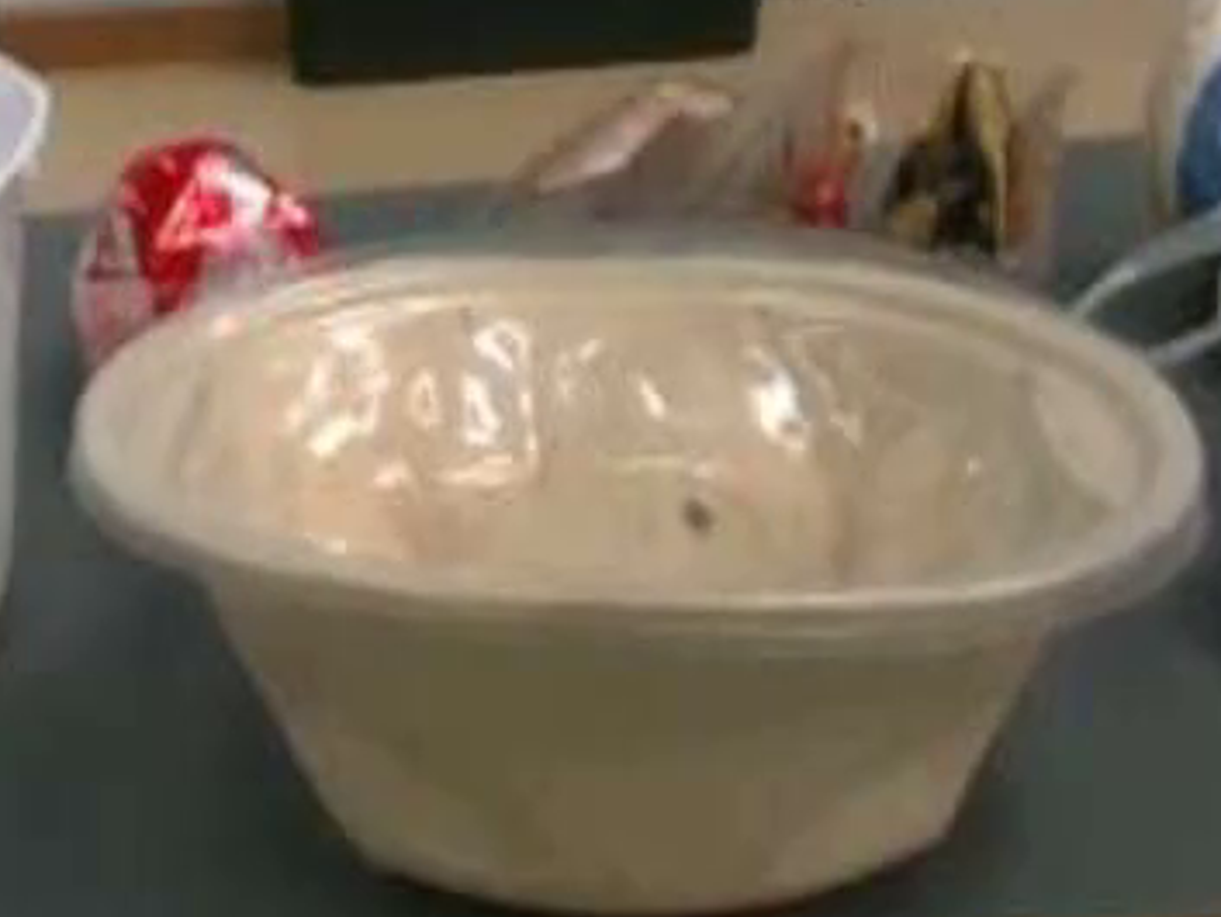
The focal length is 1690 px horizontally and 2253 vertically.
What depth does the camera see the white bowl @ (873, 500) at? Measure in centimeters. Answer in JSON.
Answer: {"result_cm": 35.8}
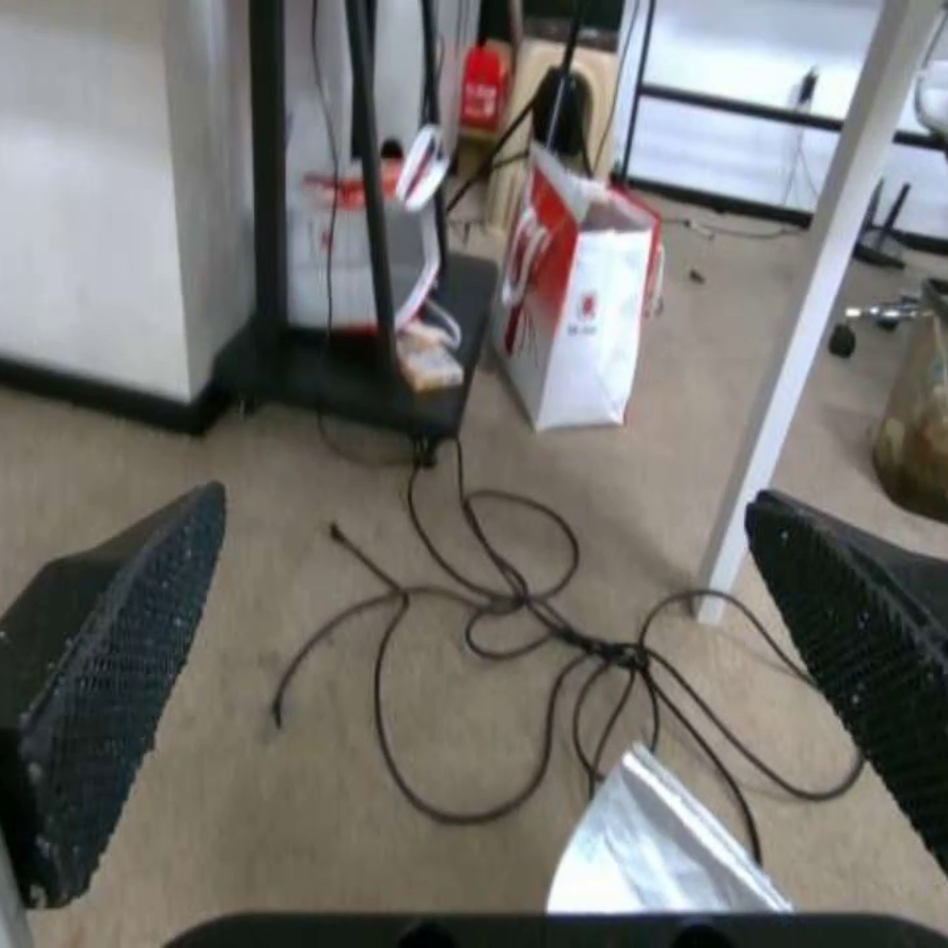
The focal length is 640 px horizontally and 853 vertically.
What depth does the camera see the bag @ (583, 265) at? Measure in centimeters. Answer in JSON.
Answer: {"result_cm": 108.4}
